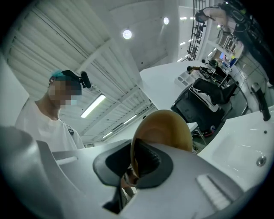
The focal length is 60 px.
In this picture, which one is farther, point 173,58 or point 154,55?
point 173,58

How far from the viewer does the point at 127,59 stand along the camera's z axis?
1.374 metres

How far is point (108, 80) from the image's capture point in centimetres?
186.3

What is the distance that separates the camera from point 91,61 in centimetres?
106.2

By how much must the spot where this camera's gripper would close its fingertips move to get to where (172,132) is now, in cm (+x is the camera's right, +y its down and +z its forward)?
(9.0, 0.3, 2.1)

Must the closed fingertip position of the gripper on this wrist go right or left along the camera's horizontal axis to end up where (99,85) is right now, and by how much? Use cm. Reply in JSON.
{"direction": "left", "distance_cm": 110.2}

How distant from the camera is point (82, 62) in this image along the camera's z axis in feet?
3.478

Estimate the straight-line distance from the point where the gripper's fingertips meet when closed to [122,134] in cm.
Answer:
529.0

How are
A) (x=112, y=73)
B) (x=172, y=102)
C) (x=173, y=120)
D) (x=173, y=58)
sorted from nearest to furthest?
(x=173, y=120), (x=112, y=73), (x=172, y=102), (x=173, y=58)

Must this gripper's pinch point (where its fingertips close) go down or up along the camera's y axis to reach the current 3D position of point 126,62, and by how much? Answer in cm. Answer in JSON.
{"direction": "up", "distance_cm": 118.2}

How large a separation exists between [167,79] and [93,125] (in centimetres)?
440.5

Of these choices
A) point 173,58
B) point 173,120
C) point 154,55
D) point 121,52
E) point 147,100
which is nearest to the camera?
point 173,120

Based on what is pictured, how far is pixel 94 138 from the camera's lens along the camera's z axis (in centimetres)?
439.4

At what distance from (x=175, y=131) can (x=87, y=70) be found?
1.970 metres

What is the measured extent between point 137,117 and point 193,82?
4.046 m

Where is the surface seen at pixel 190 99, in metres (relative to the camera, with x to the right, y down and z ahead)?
(1.134, -0.152, 1.086)

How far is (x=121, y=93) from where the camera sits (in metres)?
2.625

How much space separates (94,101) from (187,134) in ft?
6.927

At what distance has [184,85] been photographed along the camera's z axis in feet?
7.301

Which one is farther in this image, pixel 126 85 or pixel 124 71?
pixel 126 85

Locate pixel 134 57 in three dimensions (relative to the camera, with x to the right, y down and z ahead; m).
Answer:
(-0.045, -3.826, 4.266)

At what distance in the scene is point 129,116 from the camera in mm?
4607

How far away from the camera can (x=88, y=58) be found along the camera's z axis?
0.987 metres

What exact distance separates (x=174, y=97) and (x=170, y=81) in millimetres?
825

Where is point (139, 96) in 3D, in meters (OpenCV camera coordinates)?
(0.251, -0.627, 3.553)

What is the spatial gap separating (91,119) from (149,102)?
3719mm

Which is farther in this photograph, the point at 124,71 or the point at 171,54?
the point at 171,54
